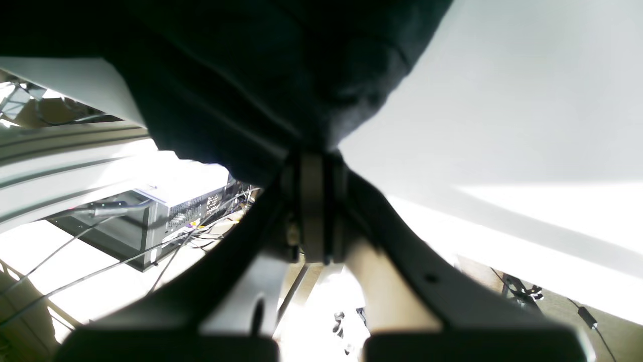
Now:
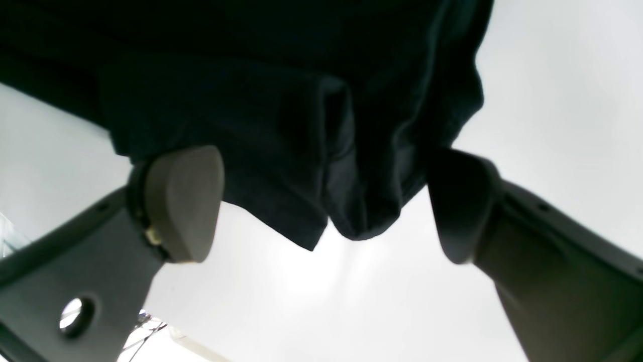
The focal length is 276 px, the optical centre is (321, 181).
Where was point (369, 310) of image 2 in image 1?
[462, 114]
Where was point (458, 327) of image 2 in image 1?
[580, 120]
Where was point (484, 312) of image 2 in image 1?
[618, 94]
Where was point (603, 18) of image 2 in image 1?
out of view
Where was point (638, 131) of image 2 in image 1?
out of view
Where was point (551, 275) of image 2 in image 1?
on the gripper
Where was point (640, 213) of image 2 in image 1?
out of view
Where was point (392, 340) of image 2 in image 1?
[489, 149]
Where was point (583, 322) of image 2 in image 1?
on the gripper
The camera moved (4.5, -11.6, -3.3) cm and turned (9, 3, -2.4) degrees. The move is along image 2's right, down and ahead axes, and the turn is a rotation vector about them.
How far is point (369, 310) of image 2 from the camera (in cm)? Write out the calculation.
In image 1: (462, 114)
Lens distortion: small
With the camera's turn undone = (462, 114) rotated by (-9, -3, 2.4) degrees = (443, 165)
Disparity in y = 165 - 310 = -145 px
Pixels from centre = 165 - 181 = -16 px
Depth = (focal length * move down - pixels from centre * move ahead) / disparity = (276 * (-11.6) - (-16) * (-3.3)) / (-145) = (-3201.6 - 52.8) / (-145) = -3254.4 / (-145) = 22.4 cm
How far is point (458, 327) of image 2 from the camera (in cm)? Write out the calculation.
In image 1: (580, 120)
Lens distortion: small
With the camera's turn undone = (580, 120) rotated by (-9, -3, 2.4) degrees = (551, 176)
Disparity in y = 176 - 327 = -151 px
Pixels from centre = 176 - 181 = -5 px
Depth = (focal length * move down - pixels from centre * move ahead) / disparity = (276 * (-11.6) - (-5) * (-3.3)) / (-151) = (-3201.6 - 16.5) / (-151) = -3218.1 / (-151) = 21.3 cm
